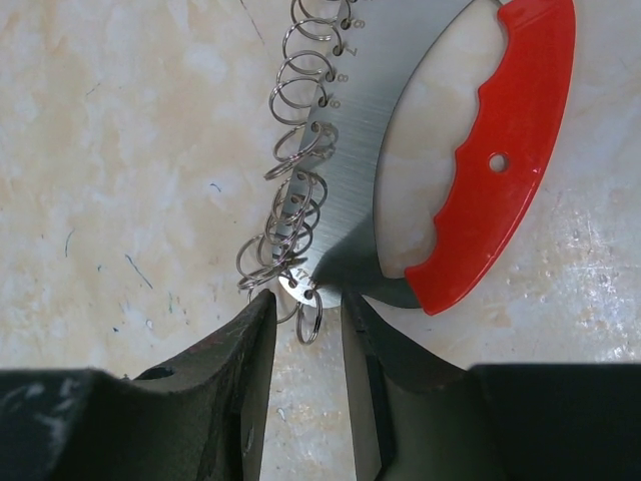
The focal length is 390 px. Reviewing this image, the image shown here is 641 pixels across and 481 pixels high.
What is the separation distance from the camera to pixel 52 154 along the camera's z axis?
22.4cm

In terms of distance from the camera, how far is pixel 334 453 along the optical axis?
0.560 ft

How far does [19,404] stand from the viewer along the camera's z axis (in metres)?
0.03

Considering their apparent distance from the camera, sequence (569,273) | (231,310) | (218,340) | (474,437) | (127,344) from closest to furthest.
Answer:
(474,437), (218,340), (569,273), (231,310), (127,344)

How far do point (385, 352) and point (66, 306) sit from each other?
0.22 meters

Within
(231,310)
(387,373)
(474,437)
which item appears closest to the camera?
(474,437)

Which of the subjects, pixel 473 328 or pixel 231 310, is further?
pixel 231 310

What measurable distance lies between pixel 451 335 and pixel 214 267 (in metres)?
0.11

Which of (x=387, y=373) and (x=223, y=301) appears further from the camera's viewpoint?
(x=223, y=301)

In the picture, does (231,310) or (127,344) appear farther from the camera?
(127,344)

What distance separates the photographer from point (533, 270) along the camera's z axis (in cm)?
13.6

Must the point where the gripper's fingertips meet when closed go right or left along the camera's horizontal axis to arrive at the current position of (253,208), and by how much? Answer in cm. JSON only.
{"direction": "left", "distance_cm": 2.6}

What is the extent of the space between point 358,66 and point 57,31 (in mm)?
177

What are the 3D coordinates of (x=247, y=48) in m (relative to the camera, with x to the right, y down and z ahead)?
(-0.032, -0.085, 0.171)

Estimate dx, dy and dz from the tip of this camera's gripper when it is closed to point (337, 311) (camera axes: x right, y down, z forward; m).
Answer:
(0.011, 0.008, 0.016)

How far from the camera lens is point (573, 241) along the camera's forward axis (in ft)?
0.43

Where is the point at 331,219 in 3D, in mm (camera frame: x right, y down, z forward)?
(4, -10, 162)

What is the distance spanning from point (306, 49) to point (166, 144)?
0.271 ft

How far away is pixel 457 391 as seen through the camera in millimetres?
41

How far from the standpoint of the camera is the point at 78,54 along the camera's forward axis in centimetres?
20.9

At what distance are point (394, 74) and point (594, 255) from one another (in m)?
0.09

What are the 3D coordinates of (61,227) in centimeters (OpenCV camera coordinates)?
(-15.0, -0.9, 22.5)

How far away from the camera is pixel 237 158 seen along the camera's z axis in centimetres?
17.7

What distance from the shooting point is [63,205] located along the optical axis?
0.733ft

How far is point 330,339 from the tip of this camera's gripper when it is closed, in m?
0.03

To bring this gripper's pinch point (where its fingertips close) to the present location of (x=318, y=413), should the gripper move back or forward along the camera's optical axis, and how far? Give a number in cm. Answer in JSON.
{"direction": "forward", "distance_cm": 2.3}
